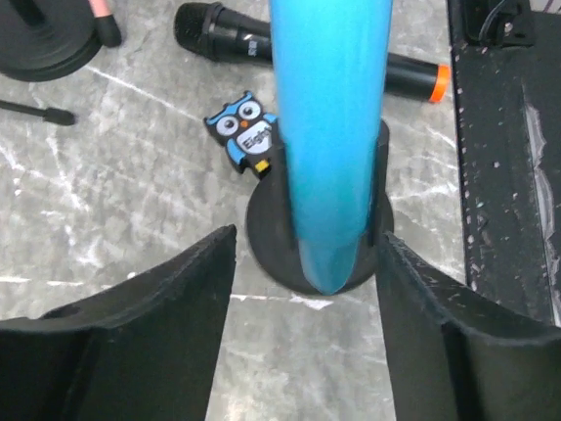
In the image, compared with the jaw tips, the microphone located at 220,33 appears higher.
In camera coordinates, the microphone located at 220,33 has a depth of 36.0 centimeters.
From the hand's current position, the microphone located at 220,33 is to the left.
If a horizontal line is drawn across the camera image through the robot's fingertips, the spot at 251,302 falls below it.
